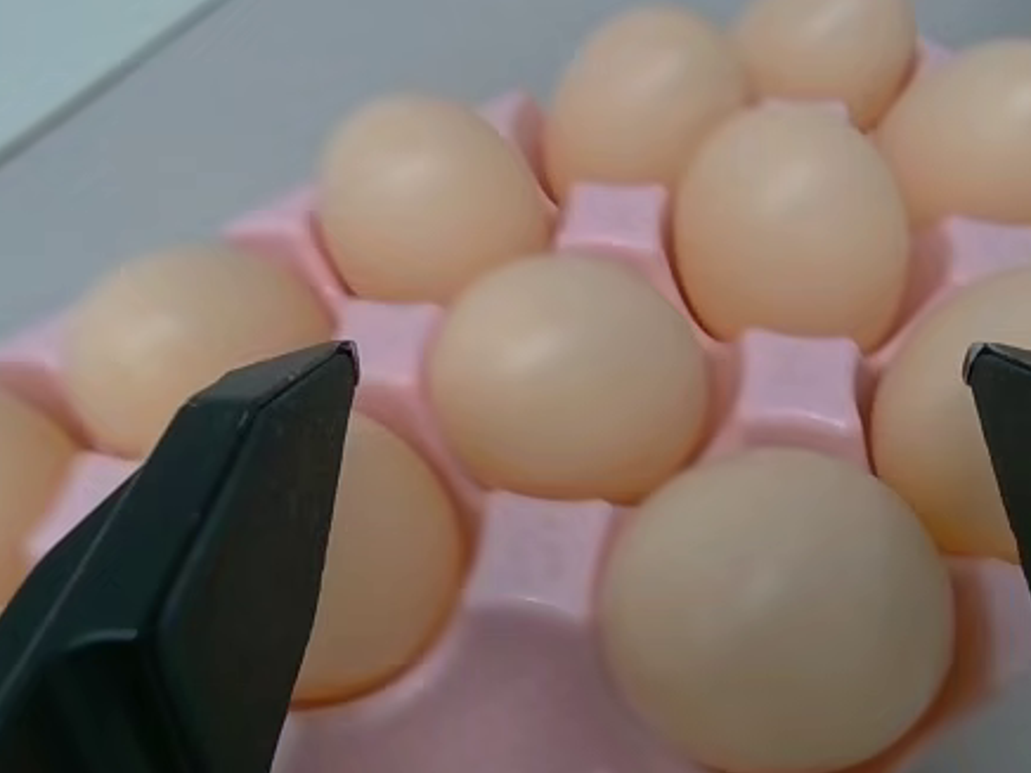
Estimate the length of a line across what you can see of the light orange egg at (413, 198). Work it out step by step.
Physical size ≈ 3.6 cm
Edge pixels: (327, 246), (510, 146)
Size in pixels = √((510 - 327)² + (246 - 146)²) = 209 px
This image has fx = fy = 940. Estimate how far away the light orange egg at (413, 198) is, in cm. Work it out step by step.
Distance = focal length · physical size / size in pixels = 940 · 3.6 / 209 = 16.2 cm
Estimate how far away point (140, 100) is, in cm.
24.8
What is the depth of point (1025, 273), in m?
0.130
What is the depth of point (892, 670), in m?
0.102
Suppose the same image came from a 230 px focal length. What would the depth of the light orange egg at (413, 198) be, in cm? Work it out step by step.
Distance = focal length · physical size / size in pixels = 230 · 3.6 / 209 = 4.0 cm
